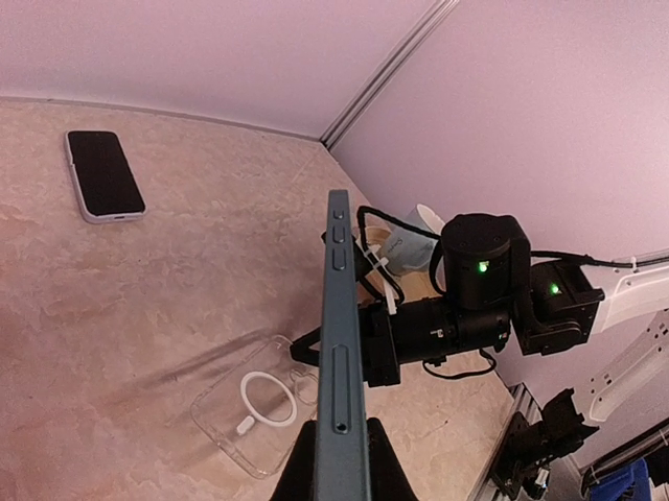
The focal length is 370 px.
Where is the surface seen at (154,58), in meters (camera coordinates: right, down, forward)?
(-0.274, -0.291, 0.459)

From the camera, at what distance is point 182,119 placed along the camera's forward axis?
54.3 cm

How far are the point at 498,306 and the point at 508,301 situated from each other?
10 millimetres

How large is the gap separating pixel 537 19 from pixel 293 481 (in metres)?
0.860

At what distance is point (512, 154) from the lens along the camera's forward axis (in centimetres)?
66.6

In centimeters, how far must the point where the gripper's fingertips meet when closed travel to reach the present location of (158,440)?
21.8

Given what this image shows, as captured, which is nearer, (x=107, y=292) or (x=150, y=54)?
(x=107, y=292)

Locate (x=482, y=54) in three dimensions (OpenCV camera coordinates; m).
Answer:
(0.315, -0.422, 0.674)

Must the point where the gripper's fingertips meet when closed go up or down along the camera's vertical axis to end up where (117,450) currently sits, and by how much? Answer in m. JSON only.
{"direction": "down", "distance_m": 0.094}

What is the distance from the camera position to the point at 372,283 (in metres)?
0.333

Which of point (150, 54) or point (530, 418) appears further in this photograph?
point (530, 418)

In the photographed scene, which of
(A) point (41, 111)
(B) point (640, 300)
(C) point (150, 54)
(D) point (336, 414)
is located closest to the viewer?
(D) point (336, 414)

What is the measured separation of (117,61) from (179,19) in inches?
4.26

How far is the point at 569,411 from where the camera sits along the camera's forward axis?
0.424 metres

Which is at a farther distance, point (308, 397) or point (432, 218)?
point (432, 218)

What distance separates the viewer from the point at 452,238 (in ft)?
0.897

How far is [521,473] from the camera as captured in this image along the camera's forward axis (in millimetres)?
454

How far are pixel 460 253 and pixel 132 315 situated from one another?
0.280 m

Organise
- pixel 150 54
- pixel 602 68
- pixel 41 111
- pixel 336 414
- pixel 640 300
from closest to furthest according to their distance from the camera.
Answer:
pixel 336 414
pixel 640 300
pixel 41 111
pixel 150 54
pixel 602 68

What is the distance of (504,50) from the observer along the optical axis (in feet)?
2.109

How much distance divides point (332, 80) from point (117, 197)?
0.560 m

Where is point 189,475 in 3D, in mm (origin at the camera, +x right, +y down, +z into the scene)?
(-111, 171, 231)

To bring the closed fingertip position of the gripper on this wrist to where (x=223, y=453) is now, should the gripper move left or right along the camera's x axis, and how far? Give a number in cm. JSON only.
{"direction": "left", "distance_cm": 9.3}

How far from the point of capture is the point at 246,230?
469 millimetres

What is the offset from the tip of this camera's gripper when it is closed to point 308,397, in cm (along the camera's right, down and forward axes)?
(-2.9, 9.8, 26.3)

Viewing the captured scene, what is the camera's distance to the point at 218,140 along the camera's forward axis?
1.872ft

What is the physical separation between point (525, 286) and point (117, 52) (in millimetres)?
575
